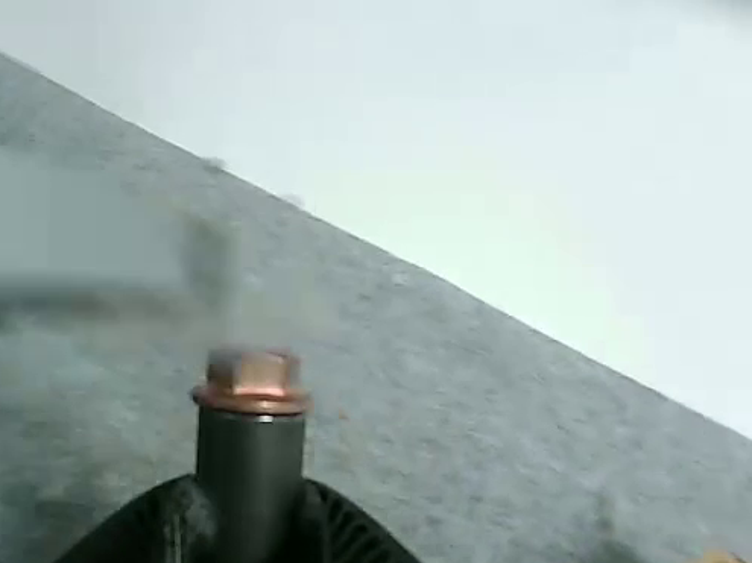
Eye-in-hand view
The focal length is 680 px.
The object referred to as the copper bolt near [252, 378] is roughly 17mm long.
Straight-line distance, the dark sleeve near [248, 486] to the copper bolt near [252, 378]: 18mm.
